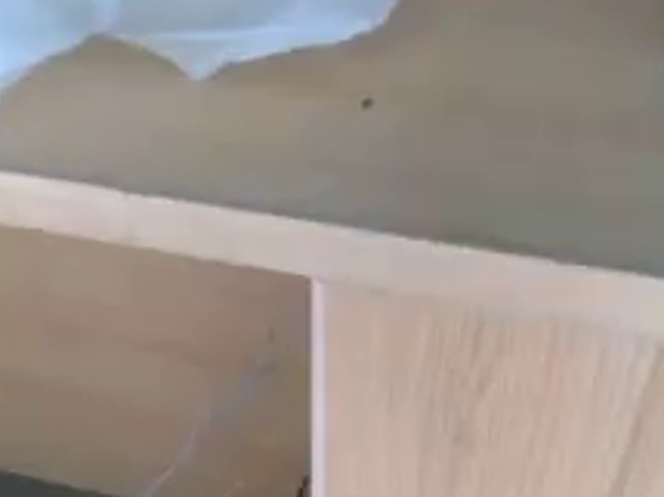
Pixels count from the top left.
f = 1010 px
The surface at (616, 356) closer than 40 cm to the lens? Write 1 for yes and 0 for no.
1

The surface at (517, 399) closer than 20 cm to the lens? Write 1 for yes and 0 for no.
0

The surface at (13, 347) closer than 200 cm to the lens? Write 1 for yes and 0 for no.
1

